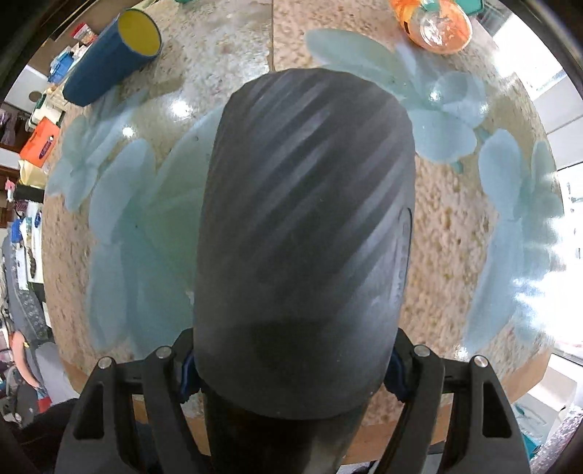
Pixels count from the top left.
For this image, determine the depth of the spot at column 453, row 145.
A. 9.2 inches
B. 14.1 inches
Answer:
A.
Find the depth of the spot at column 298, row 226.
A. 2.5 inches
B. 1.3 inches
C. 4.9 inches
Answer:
A.
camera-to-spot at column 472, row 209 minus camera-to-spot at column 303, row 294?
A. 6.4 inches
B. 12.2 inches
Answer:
A.
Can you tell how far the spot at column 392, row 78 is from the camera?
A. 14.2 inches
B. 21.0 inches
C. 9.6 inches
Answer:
C.
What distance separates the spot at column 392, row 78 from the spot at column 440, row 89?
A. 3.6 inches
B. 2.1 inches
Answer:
A.
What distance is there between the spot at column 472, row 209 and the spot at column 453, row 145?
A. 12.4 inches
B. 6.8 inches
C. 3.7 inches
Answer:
C.
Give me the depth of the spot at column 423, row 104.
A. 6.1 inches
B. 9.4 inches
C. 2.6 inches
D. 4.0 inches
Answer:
B.
